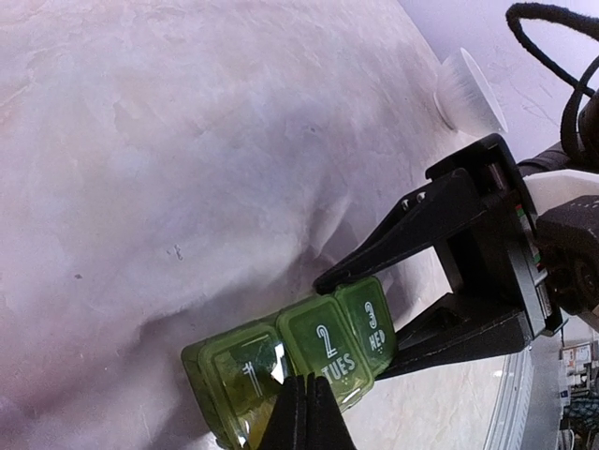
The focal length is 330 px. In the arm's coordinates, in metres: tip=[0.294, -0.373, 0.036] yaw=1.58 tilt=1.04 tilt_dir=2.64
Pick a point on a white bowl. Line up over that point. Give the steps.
White bowl: pixel (466, 103)
Where the gripper would land: (253, 383)
Offset right in the image ≈ 0.230 m
Offset up in the image ≈ 0.257 m
Image right, in the arm's axes = (cos(yaw), sin(yaw)) = (cos(1.58), sin(1.58)) = (-0.009, 1.000)
Image up, in the arm's axes = (-sin(yaw), cos(yaw)) = (-1.000, -0.009)
Move = offset right · image right + offset up · image up = 0.230 · (-0.009, 1.000) + 0.257 · (-1.000, -0.009) = (-0.259, 0.228) m
Goal = tip + move = (0.294, -0.373) + (-0.259, 0.228) = (0.035, -0.145) m
Length of the move = √((-0.259)² + 0.228²) = 0.345 m
Already lined up (within 0.02 m)? 0.345 ≥ 0.02, so no
